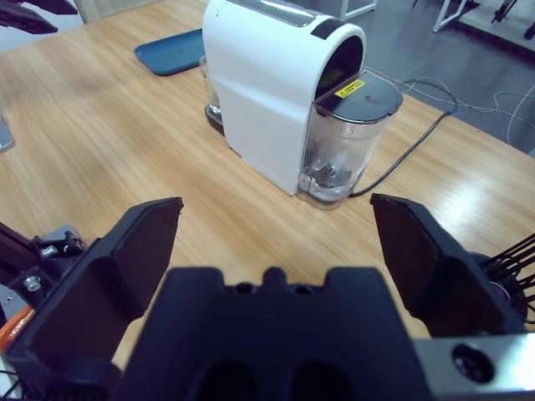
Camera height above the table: 32.2cm.
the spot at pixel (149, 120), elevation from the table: 0.0cm.
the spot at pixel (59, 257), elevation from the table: 2.8cm.
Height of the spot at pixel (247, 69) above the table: 16.3cm.
